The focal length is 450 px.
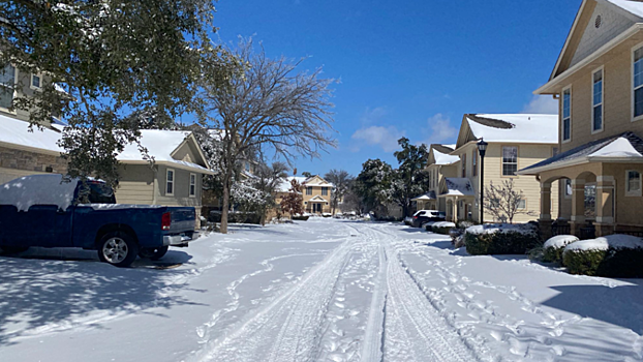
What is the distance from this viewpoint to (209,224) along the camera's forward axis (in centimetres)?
2536

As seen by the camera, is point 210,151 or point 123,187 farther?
point 210,151

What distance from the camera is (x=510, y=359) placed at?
489 centimetres

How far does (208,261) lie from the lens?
12.7 meters

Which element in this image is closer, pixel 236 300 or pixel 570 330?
pixel 570 330

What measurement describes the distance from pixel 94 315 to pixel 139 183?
14935 mm

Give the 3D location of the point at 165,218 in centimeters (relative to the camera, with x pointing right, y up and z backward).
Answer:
(-356, -86, -1025)

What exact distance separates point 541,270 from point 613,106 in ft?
19.8

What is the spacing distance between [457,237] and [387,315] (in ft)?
39.7

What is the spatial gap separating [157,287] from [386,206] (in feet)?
155

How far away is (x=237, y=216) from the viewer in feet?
111

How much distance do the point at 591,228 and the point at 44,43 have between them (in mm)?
14398

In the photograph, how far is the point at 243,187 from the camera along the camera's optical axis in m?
29.3

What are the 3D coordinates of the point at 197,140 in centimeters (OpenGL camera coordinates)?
(-722, 239, -2620)

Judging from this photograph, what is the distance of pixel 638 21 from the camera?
1132 cm

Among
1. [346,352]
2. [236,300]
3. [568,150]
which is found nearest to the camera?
[346,352]

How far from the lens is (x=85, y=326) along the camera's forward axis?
5.92 meters

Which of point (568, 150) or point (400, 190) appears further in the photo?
point (400, 190)

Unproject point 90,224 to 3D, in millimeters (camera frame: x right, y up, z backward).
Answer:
(-5168, -983, -10023)

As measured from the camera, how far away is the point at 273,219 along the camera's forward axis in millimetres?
42812

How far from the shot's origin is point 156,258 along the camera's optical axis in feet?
38.5

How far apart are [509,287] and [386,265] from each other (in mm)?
4400

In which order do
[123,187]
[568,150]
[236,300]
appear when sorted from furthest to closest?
[123,187] → [568,150] → [236,300]
